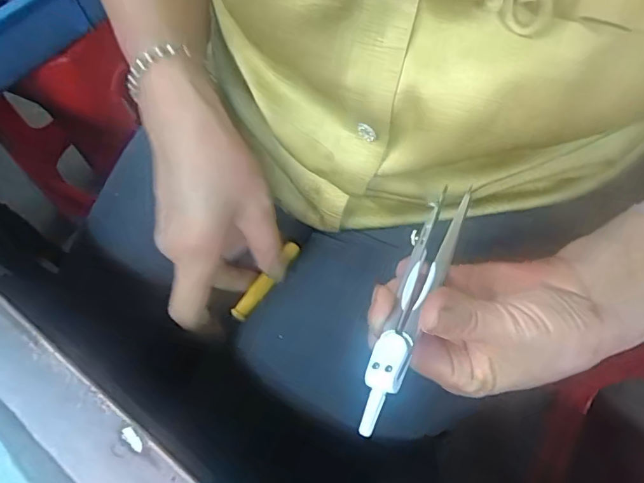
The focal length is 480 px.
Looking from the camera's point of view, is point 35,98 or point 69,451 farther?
point 35,98

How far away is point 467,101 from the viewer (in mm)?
222

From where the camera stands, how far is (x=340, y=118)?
0.279 metres

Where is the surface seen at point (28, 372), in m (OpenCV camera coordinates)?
(-0.128, 0.057, 0.217)

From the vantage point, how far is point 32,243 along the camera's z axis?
3.294ft

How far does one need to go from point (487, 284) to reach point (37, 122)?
932 mm

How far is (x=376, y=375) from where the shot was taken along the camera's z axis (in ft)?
0.658

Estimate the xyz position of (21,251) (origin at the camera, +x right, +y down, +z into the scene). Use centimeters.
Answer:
(-58.7, 2.0, 97.6)

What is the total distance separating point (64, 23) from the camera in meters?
0.560

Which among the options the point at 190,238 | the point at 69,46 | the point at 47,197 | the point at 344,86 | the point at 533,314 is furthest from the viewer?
the point at 47,197

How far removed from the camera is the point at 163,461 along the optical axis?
19.5 cm

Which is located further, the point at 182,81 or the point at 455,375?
the point at 182,81

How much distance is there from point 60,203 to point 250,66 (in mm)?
912

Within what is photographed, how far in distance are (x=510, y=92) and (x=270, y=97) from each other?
0.471ft

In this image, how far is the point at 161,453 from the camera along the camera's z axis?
196mm

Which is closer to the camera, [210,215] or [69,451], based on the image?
[69,451]

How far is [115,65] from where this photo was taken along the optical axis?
639mm

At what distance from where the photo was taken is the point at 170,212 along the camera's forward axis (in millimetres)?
288

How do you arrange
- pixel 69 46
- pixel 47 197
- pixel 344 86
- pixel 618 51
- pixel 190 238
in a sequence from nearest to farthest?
pixel 618 51 < pixel 344 86 < pixel 190 238 < pixel 69 46 < pixel 47 197

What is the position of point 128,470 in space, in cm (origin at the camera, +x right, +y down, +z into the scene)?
(-7.6, 9.1, 19.4)

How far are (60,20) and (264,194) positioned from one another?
16.67 inches

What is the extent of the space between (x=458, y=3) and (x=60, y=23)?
20.15 inches

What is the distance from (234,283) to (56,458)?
0.168 m
